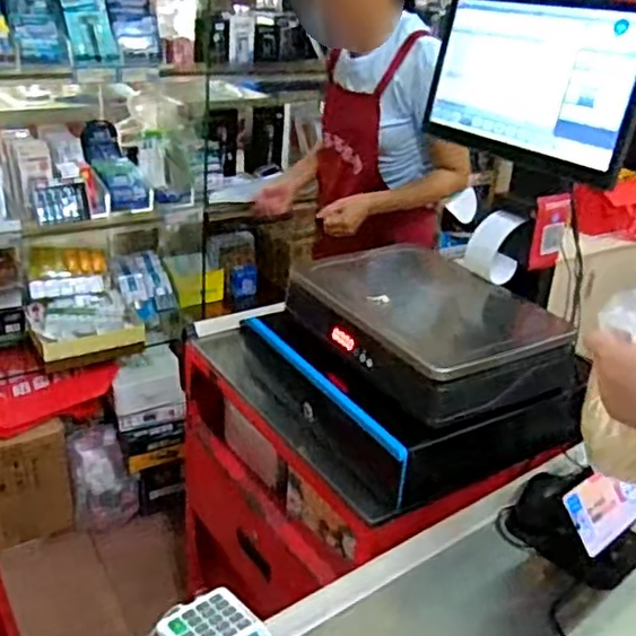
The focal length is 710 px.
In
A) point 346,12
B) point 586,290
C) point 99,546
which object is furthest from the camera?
point 586,290

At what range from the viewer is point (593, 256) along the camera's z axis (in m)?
2.461

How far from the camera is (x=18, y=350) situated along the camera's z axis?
1690mm

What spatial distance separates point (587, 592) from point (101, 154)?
1415 mm

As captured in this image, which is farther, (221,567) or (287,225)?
(287,225)

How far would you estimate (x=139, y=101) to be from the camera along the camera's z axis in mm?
1919

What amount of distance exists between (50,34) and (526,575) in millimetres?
1328

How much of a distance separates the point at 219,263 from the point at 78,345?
18.92 inches

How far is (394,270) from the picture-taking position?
1578mm

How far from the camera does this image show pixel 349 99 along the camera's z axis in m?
1.460

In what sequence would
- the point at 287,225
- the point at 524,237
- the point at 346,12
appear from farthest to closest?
1. the point at 287,225
2. the point at 346,12
3. the point at 524,237

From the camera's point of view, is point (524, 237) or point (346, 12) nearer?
point (524, 237)

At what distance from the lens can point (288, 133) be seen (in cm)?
203.0

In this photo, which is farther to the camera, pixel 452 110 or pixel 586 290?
pixel 586 290

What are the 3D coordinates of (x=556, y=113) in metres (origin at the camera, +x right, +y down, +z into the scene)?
(0.323, -0.279, 0.952)

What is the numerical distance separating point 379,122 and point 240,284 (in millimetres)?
763

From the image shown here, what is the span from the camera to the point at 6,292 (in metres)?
1.627

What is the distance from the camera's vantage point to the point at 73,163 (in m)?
1.572

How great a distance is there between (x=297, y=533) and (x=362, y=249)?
72.7 centimetres

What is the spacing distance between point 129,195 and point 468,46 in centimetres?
93.1

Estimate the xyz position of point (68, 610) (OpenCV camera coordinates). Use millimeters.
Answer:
(-517, 602, 1482)

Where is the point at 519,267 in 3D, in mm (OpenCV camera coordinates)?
(310, -80, 1096)

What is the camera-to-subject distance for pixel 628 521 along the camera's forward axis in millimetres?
796
